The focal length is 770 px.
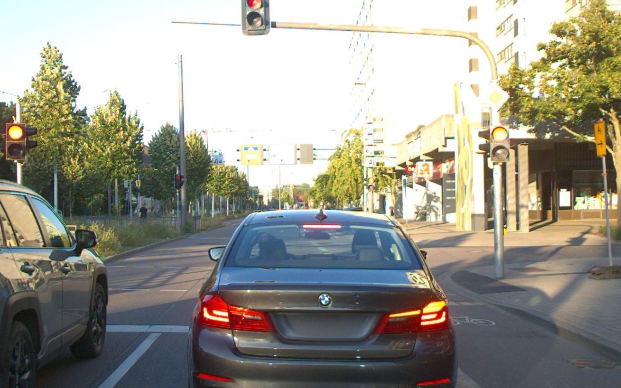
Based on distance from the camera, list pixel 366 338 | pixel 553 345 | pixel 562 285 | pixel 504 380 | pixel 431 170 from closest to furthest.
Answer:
pixel 366 338 < pixel 504 380 < pixel 553 345 < pixel 562 285 < pixel 431 170

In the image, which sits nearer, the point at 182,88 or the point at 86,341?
the point at 86,341

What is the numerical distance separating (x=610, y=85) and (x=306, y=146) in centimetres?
4602

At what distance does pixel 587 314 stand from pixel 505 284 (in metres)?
4.61

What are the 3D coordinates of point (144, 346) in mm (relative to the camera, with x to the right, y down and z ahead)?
(-1814, 1590, 8275)

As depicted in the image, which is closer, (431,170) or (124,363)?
(124,363)

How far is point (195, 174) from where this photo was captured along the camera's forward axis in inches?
2438

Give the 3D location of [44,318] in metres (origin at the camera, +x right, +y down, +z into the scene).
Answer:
(-1.91, 0.85, 5.42)

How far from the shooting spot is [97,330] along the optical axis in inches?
296

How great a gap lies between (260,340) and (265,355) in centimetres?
9

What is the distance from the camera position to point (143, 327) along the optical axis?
9510mm

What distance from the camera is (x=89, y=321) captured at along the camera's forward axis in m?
7.16

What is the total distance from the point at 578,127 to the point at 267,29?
2465 cm

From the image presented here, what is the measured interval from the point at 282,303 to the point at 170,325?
5701 millimetres

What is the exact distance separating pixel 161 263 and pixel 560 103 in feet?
64.0

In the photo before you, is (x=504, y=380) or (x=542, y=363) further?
(x=542, y=363)

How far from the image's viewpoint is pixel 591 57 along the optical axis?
115ft

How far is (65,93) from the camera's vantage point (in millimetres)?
25248

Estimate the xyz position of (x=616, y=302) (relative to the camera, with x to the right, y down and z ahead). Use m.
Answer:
(4.40, 1.50, 11.23)

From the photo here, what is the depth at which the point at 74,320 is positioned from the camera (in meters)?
6.58

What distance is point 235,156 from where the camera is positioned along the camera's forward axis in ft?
246

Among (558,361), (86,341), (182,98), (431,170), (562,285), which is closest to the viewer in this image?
(86,341)

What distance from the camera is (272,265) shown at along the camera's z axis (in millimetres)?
4920
